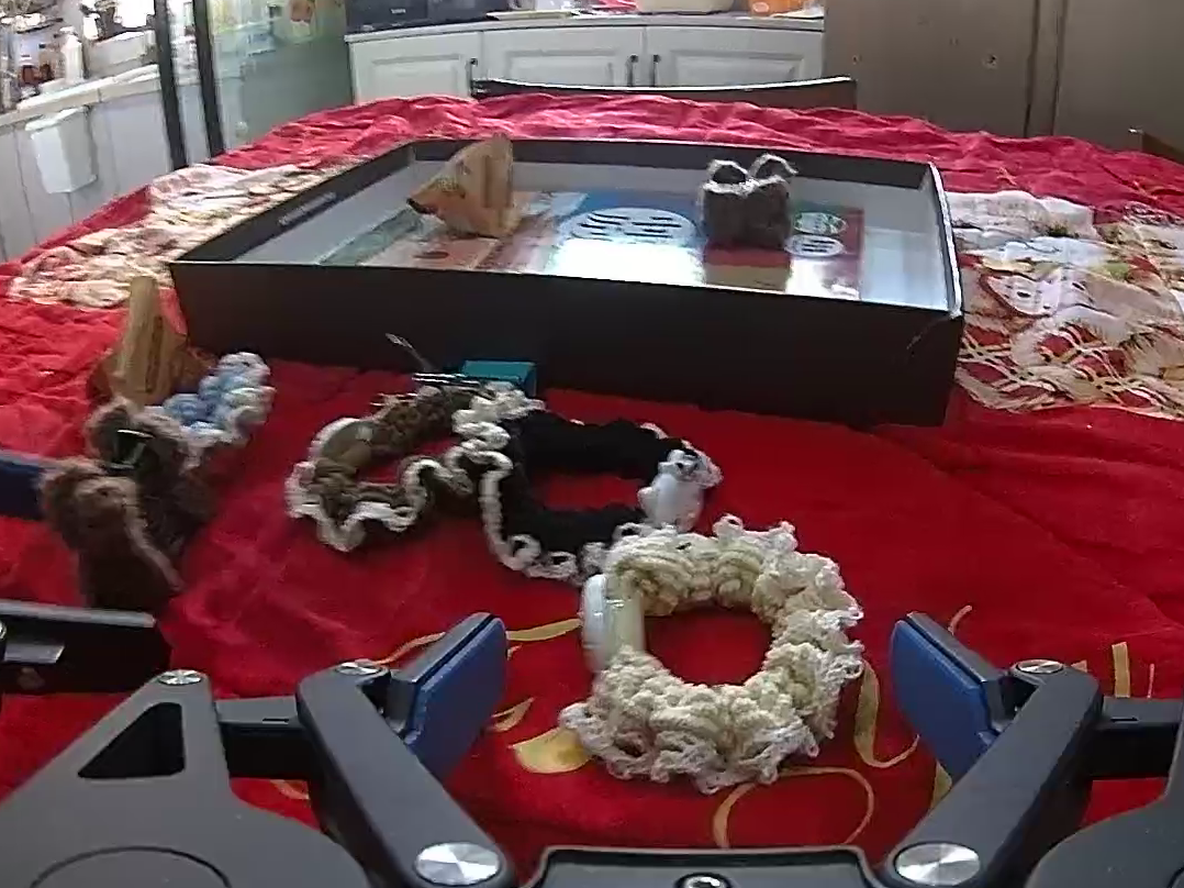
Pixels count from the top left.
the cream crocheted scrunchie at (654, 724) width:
2.2 inches
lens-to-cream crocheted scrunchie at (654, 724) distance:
5.6 inches
